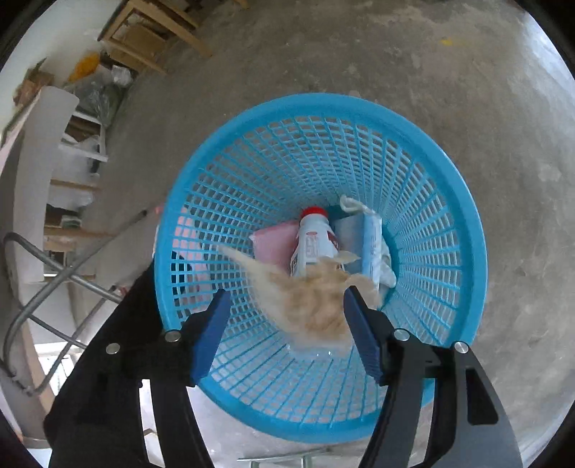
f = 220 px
Looking through the camera, the point at (371, 252) is about 23.6cm away.
Looking through the camera, the point at (114, 152) is about 81.6cm away.
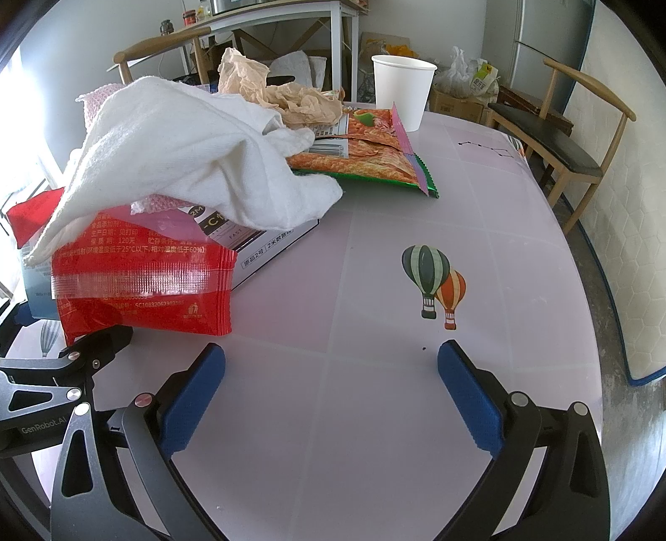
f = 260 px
Looking through the camera, the point at (364, 401) is about 10.3cm away.
Looking through the camera, the point at (204, 384) is about 7.9cm away.
